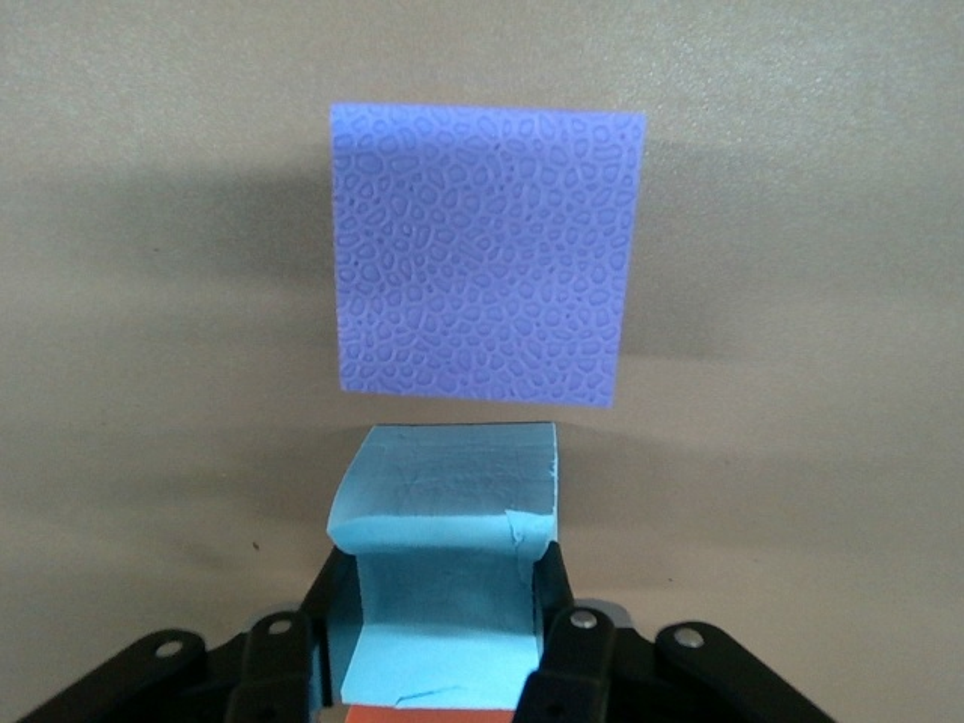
Prompt: depth check: the sky-blue block at pixel (x=443, y=511) vs the purple block at pixel (x=484, y=219), which is farther
Response: the purple block

Prompt: The purple block at pixel (x=484, y=219) width?
Response: about 9.0 centimeters

Prompt: I need the actual distance from the sky-blue block at pixel (x=443, y=511) to the purple block at pixel (x=484, y=219), not the on-screen one.
Response: about 8.6 centimeters

